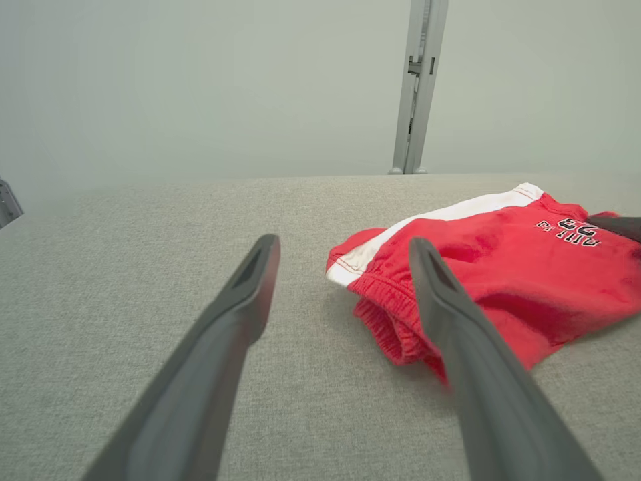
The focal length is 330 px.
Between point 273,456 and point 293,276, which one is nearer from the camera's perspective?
point 273,456

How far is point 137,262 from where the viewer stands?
0.306 m

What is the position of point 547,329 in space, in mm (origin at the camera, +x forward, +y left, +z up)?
(232, -169, -66)

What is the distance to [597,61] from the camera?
692 millimetres

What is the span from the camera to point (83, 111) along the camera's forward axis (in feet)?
2.375

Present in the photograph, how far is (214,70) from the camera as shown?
2.266ft

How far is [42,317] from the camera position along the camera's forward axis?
25.5cm

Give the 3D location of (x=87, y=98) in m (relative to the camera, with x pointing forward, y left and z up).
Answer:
(0.710, 0.514, 0.313)

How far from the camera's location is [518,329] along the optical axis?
0.734 feet

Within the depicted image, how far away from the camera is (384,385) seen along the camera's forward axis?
0.677 feet

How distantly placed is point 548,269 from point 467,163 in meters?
0.642

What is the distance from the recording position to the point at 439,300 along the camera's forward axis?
85mm

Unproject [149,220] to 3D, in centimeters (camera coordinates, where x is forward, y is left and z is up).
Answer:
(36.8, 19.0, 2.3)

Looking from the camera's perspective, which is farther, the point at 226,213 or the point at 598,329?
the point at 226,213

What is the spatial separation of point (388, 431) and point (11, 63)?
96.7 cm

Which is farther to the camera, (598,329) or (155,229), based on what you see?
(155,229)

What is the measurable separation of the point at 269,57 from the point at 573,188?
0.617 meters

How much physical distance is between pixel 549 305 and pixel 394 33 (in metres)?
0.658

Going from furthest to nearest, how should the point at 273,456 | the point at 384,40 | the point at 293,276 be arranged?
the point at 384,40 → the point at 293,276 → the point at 273,456

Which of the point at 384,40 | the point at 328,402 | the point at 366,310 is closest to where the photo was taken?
the point at 328,402

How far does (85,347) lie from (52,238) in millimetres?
187

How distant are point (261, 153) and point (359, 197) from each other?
46.6 centimetres

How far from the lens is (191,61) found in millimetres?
679
